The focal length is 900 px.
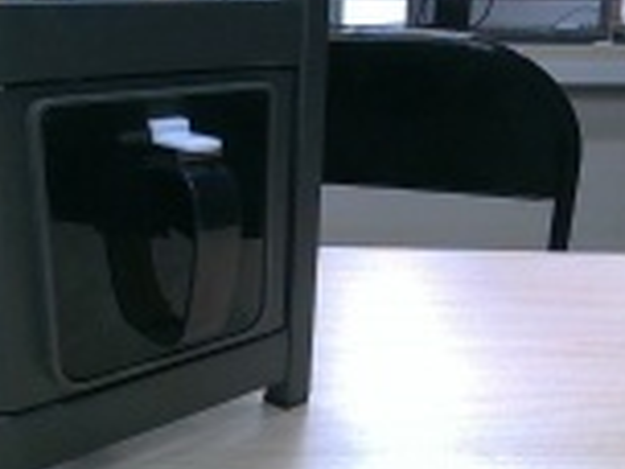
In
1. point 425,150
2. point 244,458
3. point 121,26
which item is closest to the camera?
point 121,26

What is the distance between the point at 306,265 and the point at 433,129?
0.76 m

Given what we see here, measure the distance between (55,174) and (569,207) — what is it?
829 mm

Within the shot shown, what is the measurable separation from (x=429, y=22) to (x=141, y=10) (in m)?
1.85

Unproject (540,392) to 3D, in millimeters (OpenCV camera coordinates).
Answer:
(74, 52, 301)

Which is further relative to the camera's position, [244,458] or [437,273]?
[437,273]

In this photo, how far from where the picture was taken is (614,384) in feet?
1.03

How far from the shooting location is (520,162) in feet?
3.22

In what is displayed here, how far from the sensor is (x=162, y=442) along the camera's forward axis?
9.86 inches

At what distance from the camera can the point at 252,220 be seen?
0.24 metres

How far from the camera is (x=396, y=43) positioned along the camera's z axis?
987mm

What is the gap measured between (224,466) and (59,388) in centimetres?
5.5

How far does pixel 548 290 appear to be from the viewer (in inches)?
16.88

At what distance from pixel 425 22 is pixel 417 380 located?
1767 millimetres

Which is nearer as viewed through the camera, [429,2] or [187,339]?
[187,339]

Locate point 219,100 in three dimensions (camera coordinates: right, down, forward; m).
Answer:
(-0.024, -0.033, 0.227)

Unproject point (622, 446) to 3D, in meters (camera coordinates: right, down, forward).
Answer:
(0.088, 0.061, 0.264)

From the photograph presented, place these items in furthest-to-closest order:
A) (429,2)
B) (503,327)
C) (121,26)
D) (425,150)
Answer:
(429,2) > (425,150) > (503,327) > (121,26)

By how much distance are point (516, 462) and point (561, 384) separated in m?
0.07

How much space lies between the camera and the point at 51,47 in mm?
191

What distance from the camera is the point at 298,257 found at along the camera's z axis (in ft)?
0.85

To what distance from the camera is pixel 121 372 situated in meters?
0.22
